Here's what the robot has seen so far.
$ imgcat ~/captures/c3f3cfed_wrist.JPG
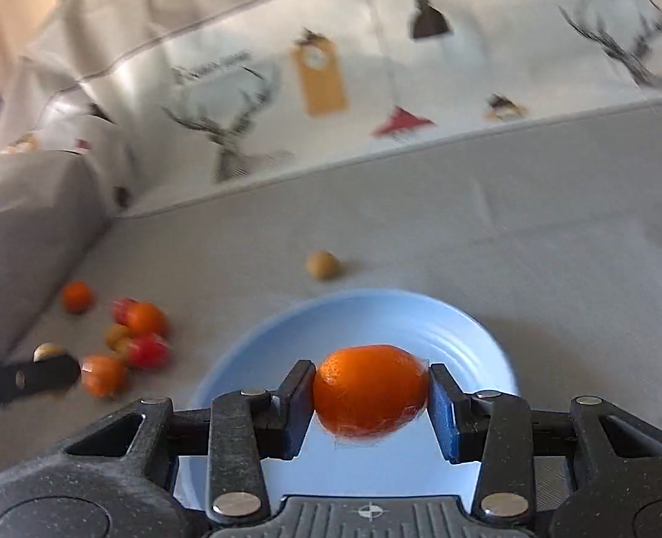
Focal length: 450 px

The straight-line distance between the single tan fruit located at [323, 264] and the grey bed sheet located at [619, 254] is 9.5 inches.
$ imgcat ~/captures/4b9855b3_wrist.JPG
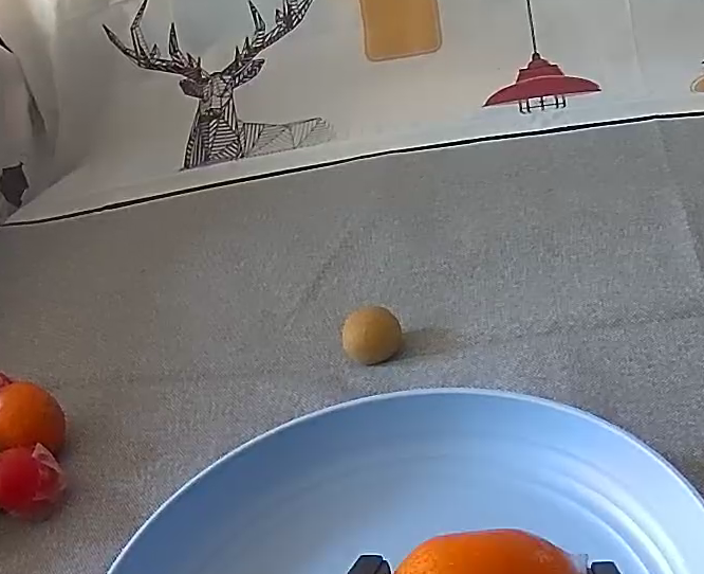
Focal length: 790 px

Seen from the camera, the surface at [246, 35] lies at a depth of 24.7 inches.
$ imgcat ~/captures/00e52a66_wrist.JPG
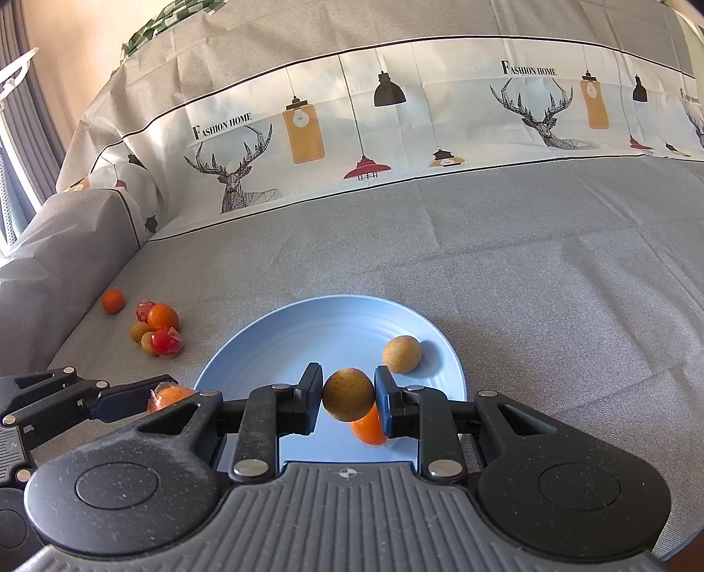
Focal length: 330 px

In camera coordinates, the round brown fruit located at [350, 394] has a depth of 4.9 inches.
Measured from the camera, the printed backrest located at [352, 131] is 21.4 inches away.
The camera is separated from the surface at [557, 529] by 1.4 inches.
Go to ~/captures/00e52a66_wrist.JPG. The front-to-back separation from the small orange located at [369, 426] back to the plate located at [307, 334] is 3.9 inches.
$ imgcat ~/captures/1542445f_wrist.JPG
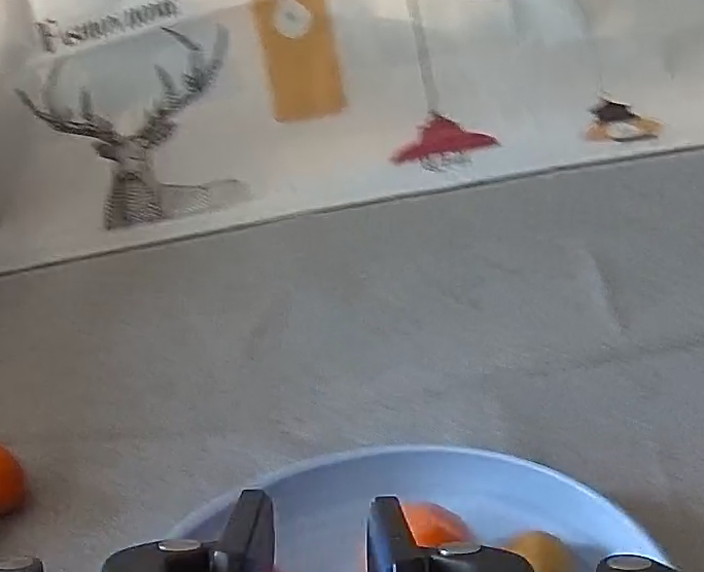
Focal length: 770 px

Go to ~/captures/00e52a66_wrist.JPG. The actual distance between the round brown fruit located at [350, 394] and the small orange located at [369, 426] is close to 2.6 inches.
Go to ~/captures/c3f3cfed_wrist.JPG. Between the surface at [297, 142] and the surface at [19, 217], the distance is 15.2 inches.
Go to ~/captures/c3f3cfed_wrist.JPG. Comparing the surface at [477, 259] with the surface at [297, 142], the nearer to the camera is the surface at [477, 259].
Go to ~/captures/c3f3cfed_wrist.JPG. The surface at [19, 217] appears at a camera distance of 17.6 inches.
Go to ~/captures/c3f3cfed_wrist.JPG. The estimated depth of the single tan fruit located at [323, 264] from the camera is 15.2 inches.
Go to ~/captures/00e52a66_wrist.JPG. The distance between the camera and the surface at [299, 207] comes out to 19.5 inches.
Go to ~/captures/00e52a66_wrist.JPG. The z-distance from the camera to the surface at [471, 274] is 11.8 inches.
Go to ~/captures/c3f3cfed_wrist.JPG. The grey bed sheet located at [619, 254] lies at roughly 11.7 inches from the camera.
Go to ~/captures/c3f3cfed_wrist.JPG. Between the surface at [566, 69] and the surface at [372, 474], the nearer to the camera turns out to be the surface at [372, 474].
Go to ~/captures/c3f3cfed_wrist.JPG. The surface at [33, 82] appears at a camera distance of 25.6 inches.
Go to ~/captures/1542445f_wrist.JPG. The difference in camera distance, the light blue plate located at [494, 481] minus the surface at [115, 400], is -5.2 inches.
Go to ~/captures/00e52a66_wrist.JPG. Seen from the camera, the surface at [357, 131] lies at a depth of 21.4 inches.
